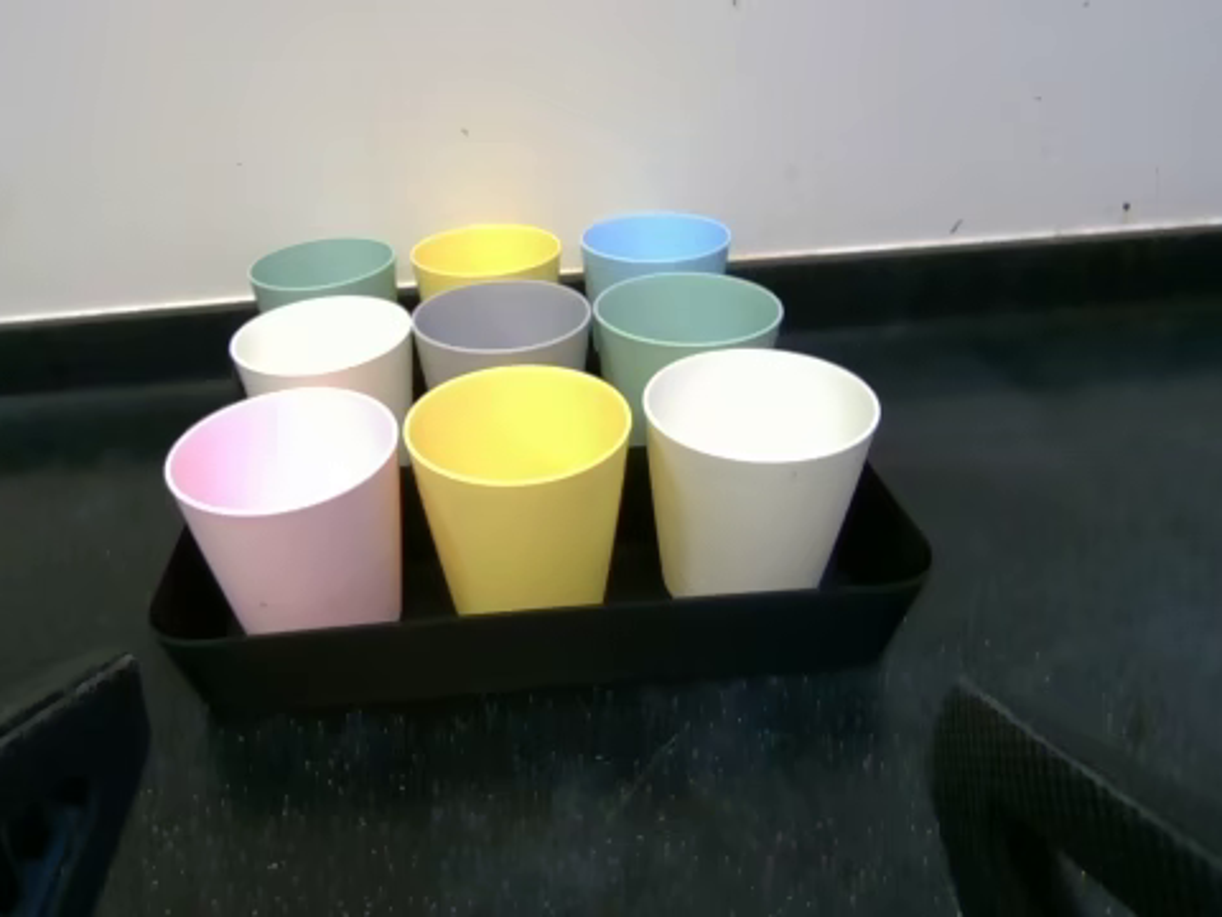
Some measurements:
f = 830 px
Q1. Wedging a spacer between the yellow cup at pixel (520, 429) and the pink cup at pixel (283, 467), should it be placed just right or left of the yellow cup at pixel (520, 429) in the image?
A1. left

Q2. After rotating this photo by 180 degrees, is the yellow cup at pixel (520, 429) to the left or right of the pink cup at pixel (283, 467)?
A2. left

